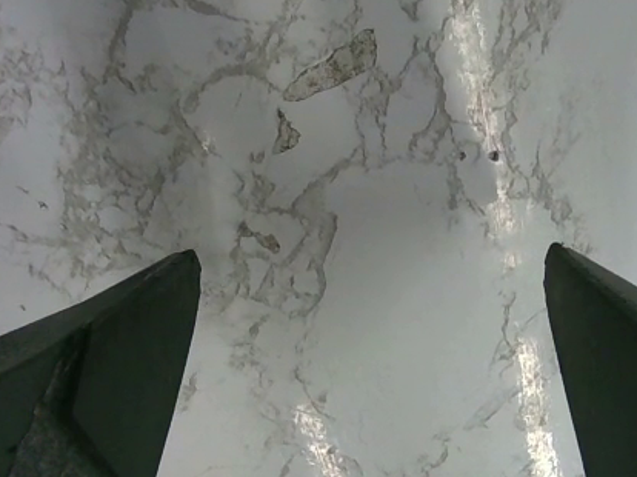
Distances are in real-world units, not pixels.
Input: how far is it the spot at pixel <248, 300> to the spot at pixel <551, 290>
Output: 8 cm
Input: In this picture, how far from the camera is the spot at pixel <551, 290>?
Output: 14 cm
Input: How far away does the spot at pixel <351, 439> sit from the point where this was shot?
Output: 20 cm
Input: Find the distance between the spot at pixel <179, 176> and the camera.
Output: 16 cm
